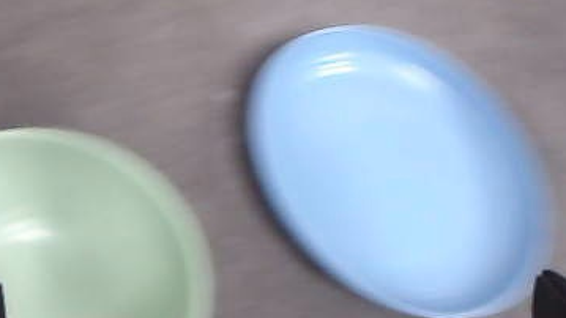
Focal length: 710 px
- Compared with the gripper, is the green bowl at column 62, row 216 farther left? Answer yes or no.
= Yes
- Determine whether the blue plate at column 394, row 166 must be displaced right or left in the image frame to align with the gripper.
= left
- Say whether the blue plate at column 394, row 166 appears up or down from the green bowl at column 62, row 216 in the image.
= up
